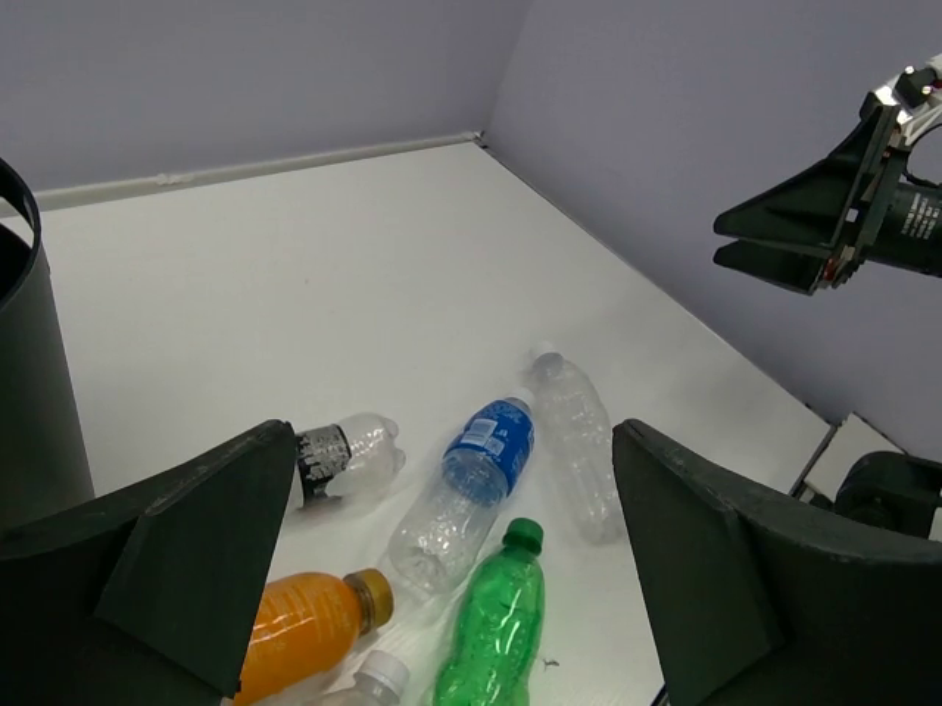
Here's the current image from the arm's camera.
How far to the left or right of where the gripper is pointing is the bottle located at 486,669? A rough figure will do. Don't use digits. Right by thirteen millimetres
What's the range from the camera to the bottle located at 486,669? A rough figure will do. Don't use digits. Three hundred sixty millimetres
